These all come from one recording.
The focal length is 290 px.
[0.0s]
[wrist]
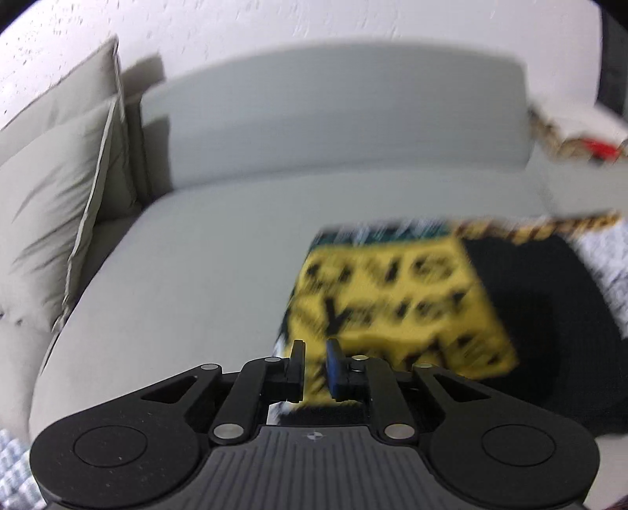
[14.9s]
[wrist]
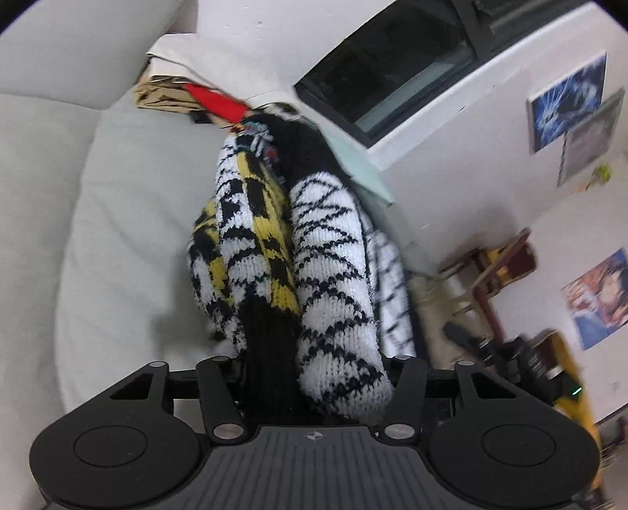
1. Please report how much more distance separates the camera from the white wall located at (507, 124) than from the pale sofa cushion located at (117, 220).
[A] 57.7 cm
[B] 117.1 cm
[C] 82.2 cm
[C]
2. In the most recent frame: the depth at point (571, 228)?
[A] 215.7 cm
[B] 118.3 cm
[A]
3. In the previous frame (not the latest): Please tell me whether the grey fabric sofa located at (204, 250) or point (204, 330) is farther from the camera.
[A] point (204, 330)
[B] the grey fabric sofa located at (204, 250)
[B]
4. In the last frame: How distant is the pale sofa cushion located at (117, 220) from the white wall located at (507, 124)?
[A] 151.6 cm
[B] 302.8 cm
[A]
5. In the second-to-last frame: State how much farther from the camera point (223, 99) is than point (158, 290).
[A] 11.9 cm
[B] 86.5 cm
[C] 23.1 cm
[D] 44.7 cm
[A]
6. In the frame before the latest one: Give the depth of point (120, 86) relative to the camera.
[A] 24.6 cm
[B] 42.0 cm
[B]
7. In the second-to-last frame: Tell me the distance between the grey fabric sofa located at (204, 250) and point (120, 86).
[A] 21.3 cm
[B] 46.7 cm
[B]
